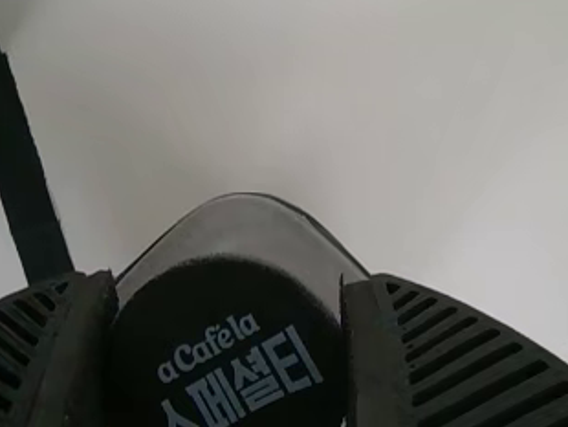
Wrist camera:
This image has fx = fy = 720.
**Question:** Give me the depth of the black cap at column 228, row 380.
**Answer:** Approximately 0.105 metres.

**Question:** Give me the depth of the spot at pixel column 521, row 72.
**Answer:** Approximately 0.292 metres.

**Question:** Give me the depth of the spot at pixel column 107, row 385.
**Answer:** Approximately 0.108 metres.

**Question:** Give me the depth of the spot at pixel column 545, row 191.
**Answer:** Approximately 0.284 metres.

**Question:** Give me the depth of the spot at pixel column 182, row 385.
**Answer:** Approximately 0.105 metres.

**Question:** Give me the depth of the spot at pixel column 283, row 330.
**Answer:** Approximately 0.105 metres.

